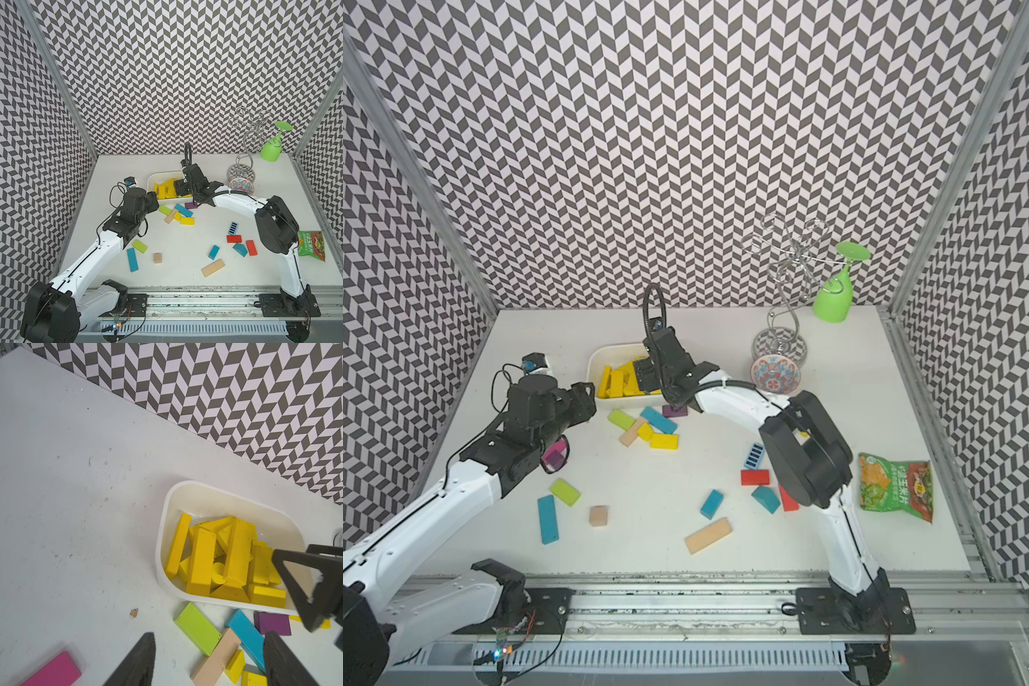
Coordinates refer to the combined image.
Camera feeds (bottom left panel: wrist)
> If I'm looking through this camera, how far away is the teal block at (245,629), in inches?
11.1 inches.
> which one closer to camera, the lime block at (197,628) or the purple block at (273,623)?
The lime block.
